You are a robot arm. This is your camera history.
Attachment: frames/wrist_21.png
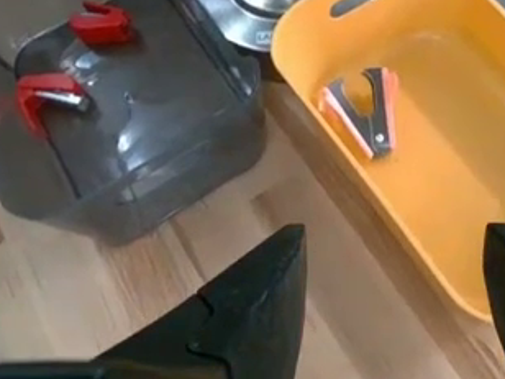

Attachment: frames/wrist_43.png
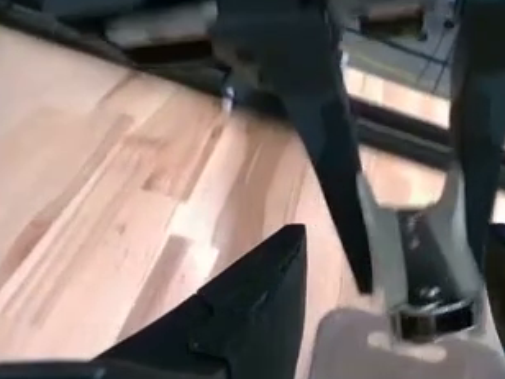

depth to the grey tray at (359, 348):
37.5 cm
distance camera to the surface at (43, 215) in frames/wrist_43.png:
47.2 cm
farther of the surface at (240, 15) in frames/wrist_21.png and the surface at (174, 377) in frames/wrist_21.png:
The surface at (240, 15) in frames/wrist_21.png
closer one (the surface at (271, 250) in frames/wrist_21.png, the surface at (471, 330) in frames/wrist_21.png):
The surface at (271, 250) in frames/wrist_21.png
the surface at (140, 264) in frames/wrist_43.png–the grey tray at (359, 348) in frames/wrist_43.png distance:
18.9 cm
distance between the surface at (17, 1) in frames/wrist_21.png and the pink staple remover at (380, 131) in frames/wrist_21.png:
26.1 cm
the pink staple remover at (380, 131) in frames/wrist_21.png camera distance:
31.8 cm
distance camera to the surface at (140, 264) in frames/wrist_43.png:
45.4 cm
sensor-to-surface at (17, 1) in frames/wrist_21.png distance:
38.3 cm
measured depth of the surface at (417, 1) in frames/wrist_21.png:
31.9 cm
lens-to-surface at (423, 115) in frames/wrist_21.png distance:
32.9 cm
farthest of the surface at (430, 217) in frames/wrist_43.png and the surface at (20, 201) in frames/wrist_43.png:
The surface at (20, 201) in frames/wrist_43.png
